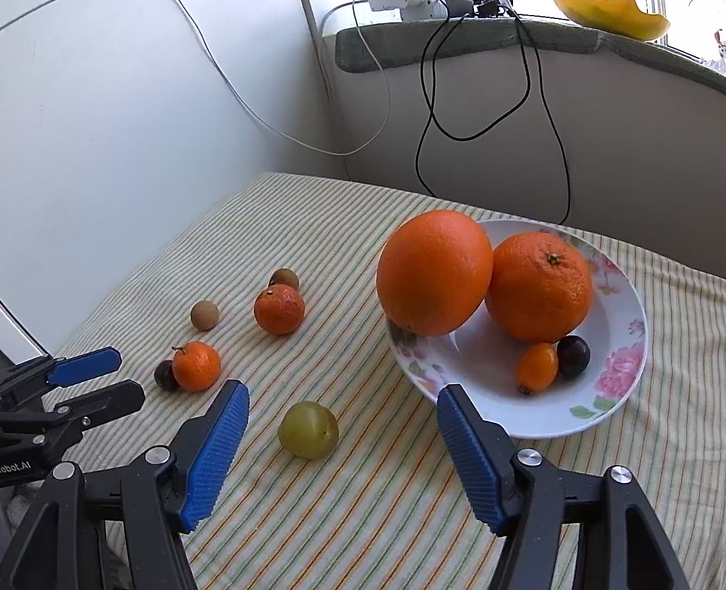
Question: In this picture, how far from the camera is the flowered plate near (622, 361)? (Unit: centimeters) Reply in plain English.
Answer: From where the picture was taken, the flowered plate near (622, 361) is about 15.9 centimeters away.

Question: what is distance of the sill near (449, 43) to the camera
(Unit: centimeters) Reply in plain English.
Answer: Looking through the camera, the sill near (449, 43) is about 37.4 centimeters away.

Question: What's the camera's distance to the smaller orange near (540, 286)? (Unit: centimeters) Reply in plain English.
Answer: The smaller orange near (540, 286) is at a depth of 17.4 centimeters.

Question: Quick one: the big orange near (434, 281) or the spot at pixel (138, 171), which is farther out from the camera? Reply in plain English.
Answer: Between the spot at pixel (138, 171) and the big orange near (434, 281), the more distant from the lens is the spot at pixel (138, 171).

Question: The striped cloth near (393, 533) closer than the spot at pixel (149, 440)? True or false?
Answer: true

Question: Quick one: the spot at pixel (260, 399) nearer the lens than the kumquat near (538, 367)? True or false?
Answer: false

